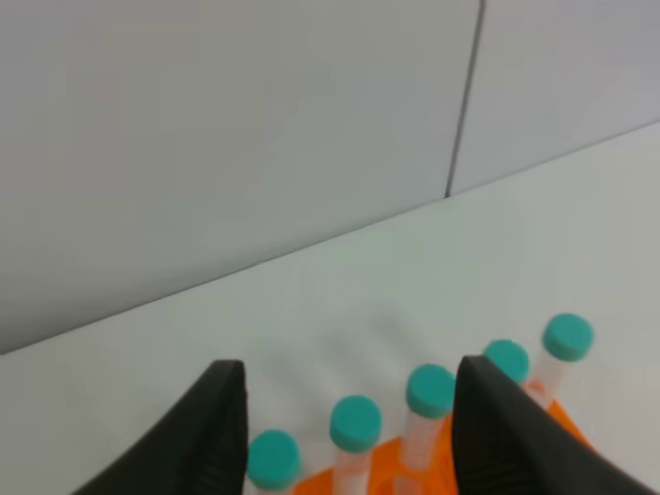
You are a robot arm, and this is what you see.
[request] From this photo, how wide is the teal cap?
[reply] Roughly 0.8 in.
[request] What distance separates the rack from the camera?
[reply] Roughly 11.8 in.
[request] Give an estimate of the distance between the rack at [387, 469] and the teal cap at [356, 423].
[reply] Roughly 2.8 in.
